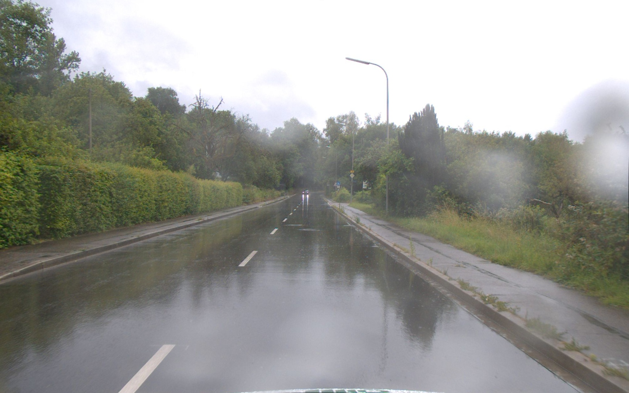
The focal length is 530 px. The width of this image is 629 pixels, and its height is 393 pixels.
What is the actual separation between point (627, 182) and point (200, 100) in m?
54.6

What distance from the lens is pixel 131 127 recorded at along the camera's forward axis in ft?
189

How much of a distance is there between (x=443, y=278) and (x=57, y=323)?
11.0 m

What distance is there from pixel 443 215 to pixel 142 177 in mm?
12676

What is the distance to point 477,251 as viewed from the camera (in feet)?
44.6

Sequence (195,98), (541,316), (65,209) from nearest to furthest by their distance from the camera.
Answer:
(541,316)
(65,209)
(195,98)

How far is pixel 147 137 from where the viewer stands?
5931 cm

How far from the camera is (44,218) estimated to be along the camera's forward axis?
47.3 ft

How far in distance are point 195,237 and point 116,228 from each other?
38.6 feet

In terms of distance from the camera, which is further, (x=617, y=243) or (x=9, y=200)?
(x=9, y=200)

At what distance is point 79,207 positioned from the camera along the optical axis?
15.7m

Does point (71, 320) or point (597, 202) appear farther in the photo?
point (71, 320)

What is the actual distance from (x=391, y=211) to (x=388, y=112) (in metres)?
5.41

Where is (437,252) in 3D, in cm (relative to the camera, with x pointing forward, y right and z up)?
(1317, 292, -140)

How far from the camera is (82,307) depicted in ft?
52.8

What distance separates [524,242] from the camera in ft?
44.2

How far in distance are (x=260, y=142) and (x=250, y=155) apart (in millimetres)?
9382

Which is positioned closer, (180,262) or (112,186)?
(112,186)

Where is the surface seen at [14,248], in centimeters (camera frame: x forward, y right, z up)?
(1215, -701, -121)

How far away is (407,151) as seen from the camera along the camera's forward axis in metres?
26.5

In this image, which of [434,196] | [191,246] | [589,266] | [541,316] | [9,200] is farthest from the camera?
[191,246]

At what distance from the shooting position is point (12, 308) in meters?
12.1

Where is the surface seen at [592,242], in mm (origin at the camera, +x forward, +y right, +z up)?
(8405, 4330, -739)
